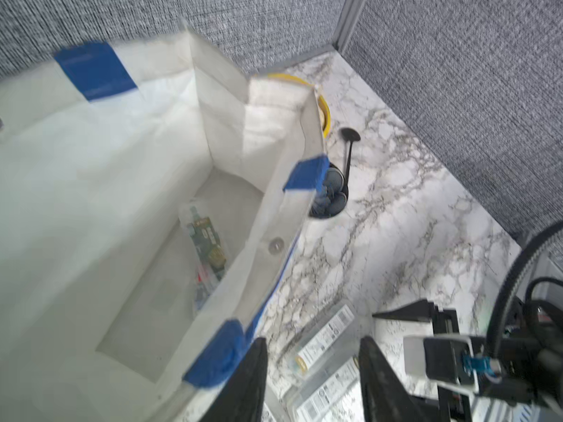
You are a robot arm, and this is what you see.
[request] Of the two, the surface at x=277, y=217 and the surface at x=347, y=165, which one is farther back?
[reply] surface at x=347, y=165
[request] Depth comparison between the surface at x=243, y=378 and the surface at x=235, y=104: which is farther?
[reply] surface at x=235, y=104
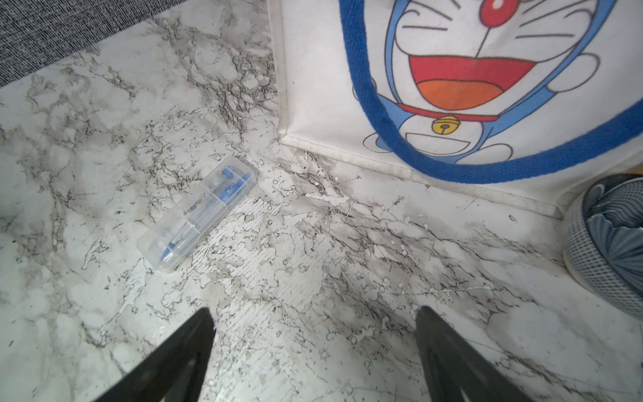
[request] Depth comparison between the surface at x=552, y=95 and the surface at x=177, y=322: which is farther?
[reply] surface at x=177, y=322
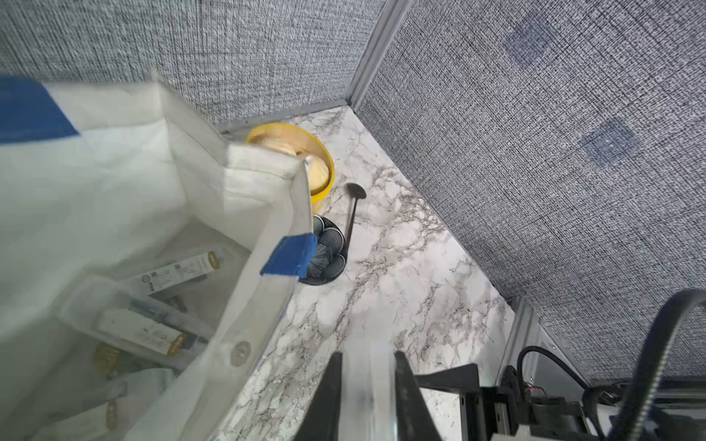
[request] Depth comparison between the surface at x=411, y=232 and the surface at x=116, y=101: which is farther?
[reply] surface at x=411, y=232
